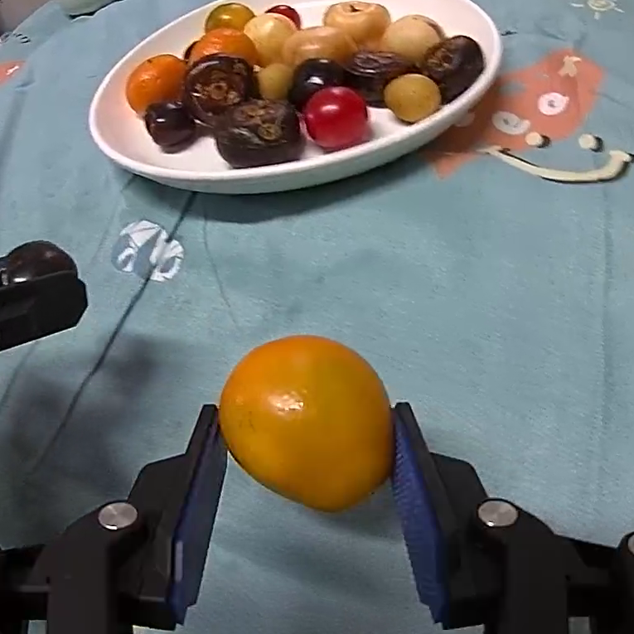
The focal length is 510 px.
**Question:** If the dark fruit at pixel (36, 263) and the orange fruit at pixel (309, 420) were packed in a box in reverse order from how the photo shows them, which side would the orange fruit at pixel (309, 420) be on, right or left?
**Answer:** left

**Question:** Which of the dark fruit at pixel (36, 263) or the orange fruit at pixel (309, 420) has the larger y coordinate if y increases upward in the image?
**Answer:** the dark fruit

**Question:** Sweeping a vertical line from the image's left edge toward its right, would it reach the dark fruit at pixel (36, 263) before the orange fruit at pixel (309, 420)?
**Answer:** yes

